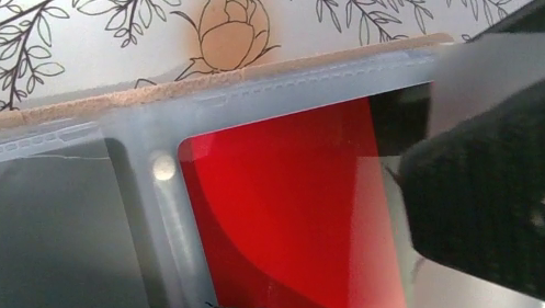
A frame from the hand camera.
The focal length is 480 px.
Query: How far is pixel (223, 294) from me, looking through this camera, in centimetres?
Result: Approximately 9.2 centimetres
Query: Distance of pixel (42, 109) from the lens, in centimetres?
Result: Approximately 8.6 centimetres
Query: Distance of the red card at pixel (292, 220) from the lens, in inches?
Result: Approximately 3.9 inches
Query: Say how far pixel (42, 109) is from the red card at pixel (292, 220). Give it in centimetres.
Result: Approximately 5.4 centimetres
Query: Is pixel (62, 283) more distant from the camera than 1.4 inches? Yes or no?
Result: Yes
